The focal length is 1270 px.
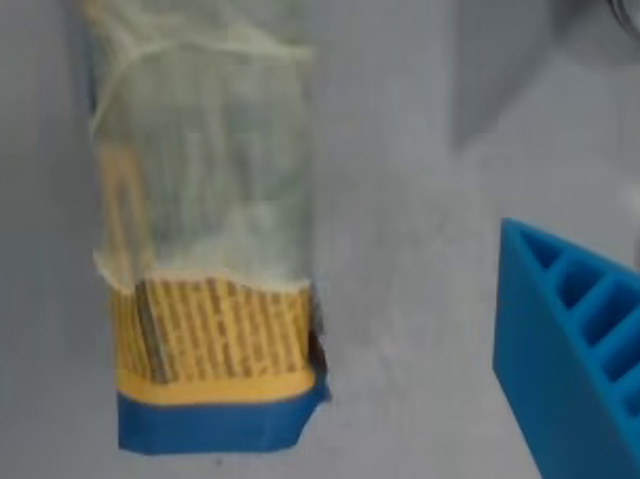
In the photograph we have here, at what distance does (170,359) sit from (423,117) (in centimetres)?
6.4

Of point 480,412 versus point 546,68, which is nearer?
point 546,68

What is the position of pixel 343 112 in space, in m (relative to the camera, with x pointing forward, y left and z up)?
(0.231, -0.004, 0.023)

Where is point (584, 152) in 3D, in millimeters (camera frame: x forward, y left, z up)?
(237, -48, 16)

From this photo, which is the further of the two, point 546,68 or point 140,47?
point 546,68

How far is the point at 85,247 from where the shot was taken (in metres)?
0.237

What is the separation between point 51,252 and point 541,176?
0.302 feet

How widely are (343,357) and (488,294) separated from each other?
0.100 ft

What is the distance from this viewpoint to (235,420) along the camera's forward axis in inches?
8.59

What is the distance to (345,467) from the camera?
259mm

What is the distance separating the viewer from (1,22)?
220 millimetres

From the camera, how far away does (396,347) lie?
24.9 centimetres

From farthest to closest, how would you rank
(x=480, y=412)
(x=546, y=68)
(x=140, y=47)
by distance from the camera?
(x=480, y=412) → (x=546, y=68) → (x=140, y=47)

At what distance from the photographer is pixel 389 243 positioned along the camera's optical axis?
24.1 cm

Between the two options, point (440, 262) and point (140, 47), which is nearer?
point (140, 47)

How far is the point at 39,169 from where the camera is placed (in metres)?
0.230

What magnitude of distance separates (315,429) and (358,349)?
20 millimetres

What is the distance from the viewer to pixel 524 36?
22.8cm

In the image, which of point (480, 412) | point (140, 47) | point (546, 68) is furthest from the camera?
point (480, 412)

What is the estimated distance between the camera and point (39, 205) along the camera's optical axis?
0.233m

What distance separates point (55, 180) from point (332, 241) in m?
0.053

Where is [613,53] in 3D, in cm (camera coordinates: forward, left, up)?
(23.1, -5.2, 3.3)

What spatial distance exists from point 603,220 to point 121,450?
0.104 meters
